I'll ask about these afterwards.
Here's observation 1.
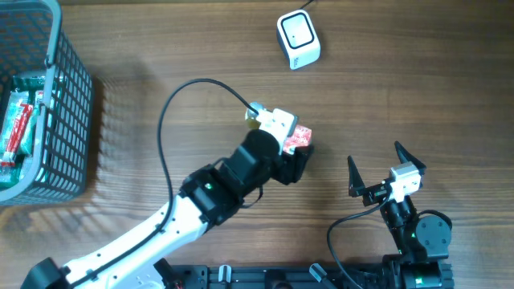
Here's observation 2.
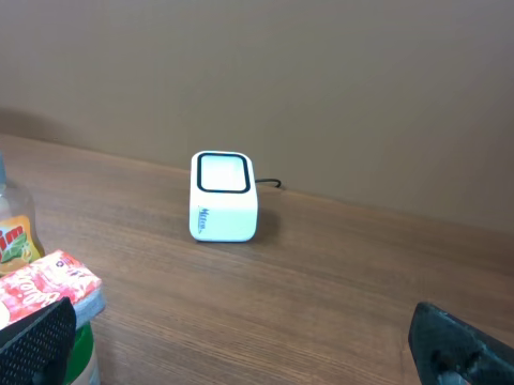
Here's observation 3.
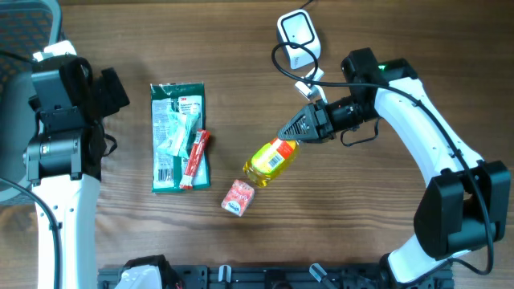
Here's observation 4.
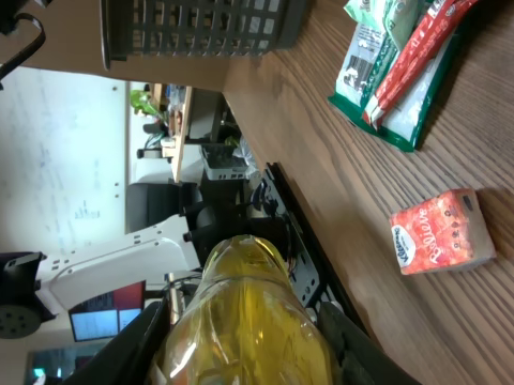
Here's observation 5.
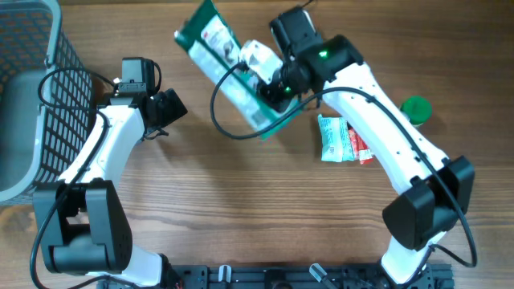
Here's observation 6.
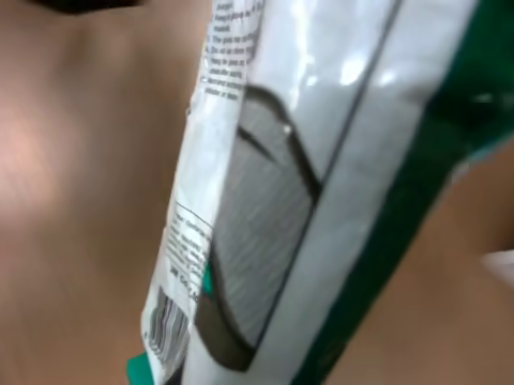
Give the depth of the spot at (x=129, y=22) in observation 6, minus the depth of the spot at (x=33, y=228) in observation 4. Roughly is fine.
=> -2.69 m
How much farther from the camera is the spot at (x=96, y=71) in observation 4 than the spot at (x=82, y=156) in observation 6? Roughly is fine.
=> 0.45 m
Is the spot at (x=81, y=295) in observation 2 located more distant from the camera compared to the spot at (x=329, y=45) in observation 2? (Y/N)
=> N
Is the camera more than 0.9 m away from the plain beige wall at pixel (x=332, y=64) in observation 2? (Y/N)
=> N
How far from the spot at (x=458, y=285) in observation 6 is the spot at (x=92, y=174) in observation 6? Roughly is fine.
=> 0.32 m
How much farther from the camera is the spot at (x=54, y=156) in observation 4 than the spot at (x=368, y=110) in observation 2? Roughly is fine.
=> 2.11 m
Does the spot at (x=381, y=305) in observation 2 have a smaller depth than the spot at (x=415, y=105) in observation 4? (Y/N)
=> N
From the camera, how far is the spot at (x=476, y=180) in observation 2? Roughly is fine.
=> 0.56 m
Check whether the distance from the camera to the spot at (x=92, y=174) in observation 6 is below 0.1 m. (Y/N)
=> N
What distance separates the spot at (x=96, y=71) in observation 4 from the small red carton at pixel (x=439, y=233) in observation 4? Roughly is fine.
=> 0.75 m
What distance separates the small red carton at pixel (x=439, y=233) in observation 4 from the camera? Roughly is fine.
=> 0.27 m
